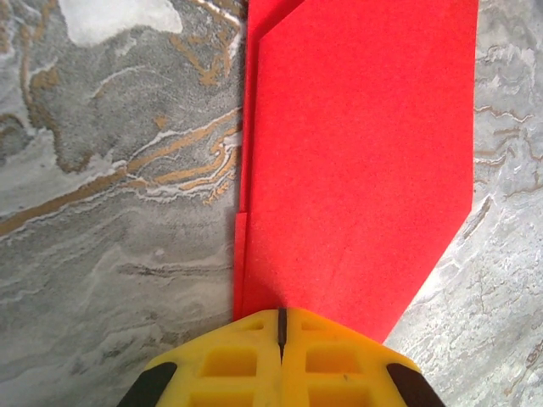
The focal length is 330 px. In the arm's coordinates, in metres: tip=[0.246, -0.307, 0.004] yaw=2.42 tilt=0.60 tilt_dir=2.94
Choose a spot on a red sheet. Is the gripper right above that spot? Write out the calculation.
Red sheet: at (357, 178)
Spot straight below the gripper: (277, 326)
Error right in the image ≈ 0.025 m
Error up in the image ≈ 0.041 m
Image right, in the arm's axes = (cos(yaw), sin(yaw)) = (cos(2.42), sin(2.42)) = (-0.751, 0.661)
Image up, in the arm's axes = (-sin(yaw), cos(yaw)) = (-0.661, -0.751)
Move = error right * image right + error up * image up = 0.025 * (-0.751, 0.661) + 0.041 * (-0.661, -0.751) = (-0.046, -0.014) m
Target = tip + move = (0.246, -0.307) + (-0.046, -0.014) = (0.200, -0.321) m
Length of the move = sqrt((-0.046)^2 + (-0.014)^2) = 0.048 m
Lined up (within 0.02 m)? 0.048 >= 0.02, so no
